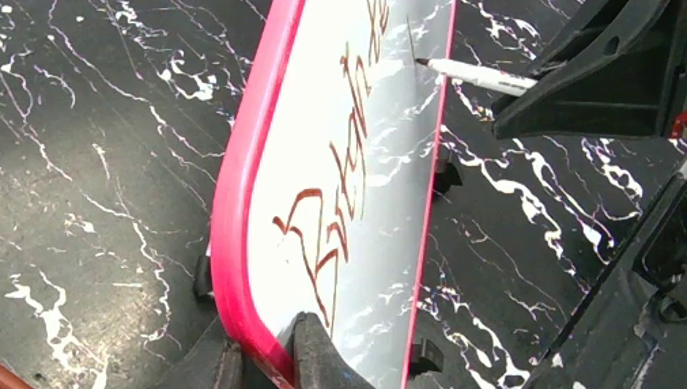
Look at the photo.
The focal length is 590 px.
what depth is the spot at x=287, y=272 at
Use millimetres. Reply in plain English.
The spot at x=287, y=272 has a depth from the camera of 129 millimetres.

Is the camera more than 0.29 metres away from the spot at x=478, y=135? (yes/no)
Yes.

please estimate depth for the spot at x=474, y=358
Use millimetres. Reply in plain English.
Measured from the camera, the spot at x=474, y=358 is 423 millimetres away.

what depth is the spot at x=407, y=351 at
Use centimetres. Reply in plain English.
From the lens, the spot at x=407, y=351 is about 38.3 centimetres away.

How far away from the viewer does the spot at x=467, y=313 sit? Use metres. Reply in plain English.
From the viewpoint of this photo, the spot at x=467, y=313 is 0.437 metres away.

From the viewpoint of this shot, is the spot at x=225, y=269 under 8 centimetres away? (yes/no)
No.

